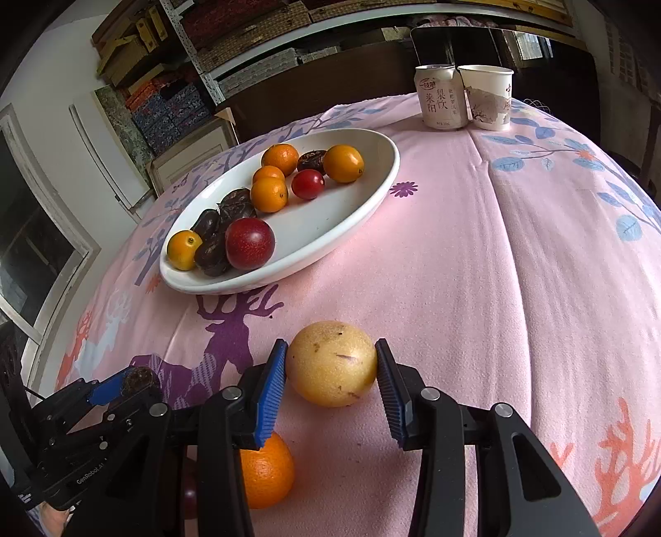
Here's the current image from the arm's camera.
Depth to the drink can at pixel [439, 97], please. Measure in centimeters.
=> 23.2 cm
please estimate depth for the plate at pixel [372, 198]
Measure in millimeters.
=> 151 mm
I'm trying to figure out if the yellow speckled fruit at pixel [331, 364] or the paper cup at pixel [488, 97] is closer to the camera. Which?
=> The yellow speckled fruit
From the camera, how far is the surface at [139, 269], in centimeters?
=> 31.1 cm
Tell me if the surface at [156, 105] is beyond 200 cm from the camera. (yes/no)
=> No
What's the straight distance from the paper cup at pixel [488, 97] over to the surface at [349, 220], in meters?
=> 0.258 m
